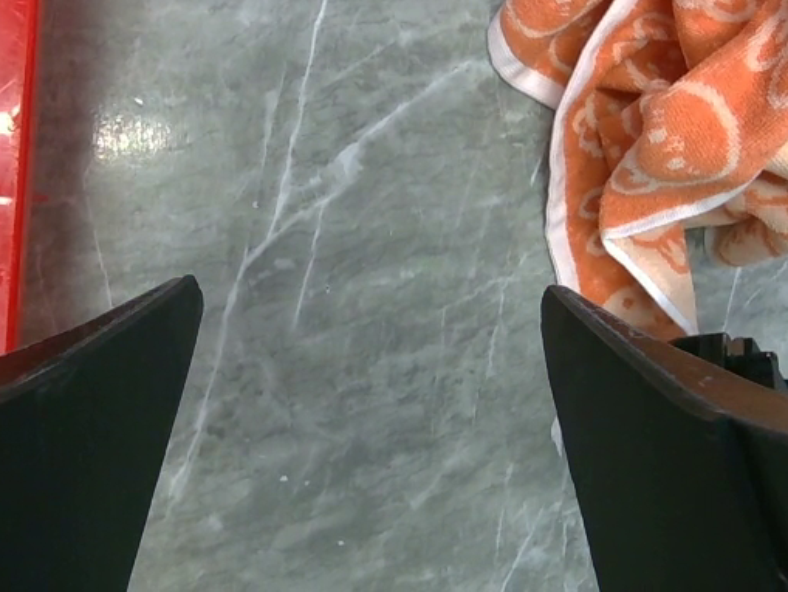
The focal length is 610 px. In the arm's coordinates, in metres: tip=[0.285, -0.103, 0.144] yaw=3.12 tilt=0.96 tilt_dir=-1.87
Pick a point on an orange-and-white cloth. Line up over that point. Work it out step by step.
Orange-and-white cloth: pixel (681, 14)
Spot straight below the gripper: (273, 269)
Gap right in the image ≈ 0.154 m
Gap up in the image ≈ 0.110 m
Image right, in the arm's axes = (cos(yaw), sin(yaw)) = (cos(3.12), sin(3.12)) = (-1.000, 0.022)
Image up, in the arm's axes = (-sin(yaw), cos(yaw)) = (-0.022, -1.000)
Move = gap right * image right + gap up * image up = 0.154 * (-1.000, 0.022) + 0.110 * (-0.022, -1.000) = (-0.156, -0.107) m
New position = tip + move = (0.285, -0.103) + (-0.156, -0.107) = (0.129, -0.210) m
Length of the move = sqrt((-0.156)^2 + (-0.107)^2) = 0.189 m
Already lined up (within 0.02 m)? 0.189 >= 0.02, so no
